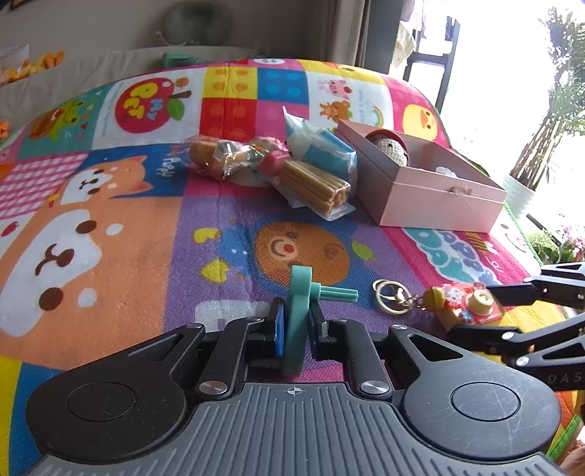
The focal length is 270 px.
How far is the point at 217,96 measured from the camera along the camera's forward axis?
0.438 m

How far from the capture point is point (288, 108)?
1.557ft

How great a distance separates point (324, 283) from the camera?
20.3cm

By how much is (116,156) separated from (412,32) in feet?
11.418

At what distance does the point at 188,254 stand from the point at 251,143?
20.9 centimetres

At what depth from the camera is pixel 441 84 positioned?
2.233m

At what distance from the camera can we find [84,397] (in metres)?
0.044

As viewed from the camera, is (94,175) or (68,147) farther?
(68,147)

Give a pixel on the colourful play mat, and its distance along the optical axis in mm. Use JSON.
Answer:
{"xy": [109, 238], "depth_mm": 200}

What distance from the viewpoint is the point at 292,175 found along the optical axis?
10.60 inches

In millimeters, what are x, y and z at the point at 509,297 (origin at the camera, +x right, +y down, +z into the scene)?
(172, 44, 165)

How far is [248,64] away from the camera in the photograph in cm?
48.6

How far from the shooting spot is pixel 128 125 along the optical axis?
1.282ft

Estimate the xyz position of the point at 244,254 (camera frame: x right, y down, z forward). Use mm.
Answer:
(-39, 10, 217)

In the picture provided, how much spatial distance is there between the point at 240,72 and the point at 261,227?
39.1cm

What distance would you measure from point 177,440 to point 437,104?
3.183m

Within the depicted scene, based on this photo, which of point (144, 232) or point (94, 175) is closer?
point (144, 232)

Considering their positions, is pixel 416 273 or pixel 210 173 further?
pixel 210 173
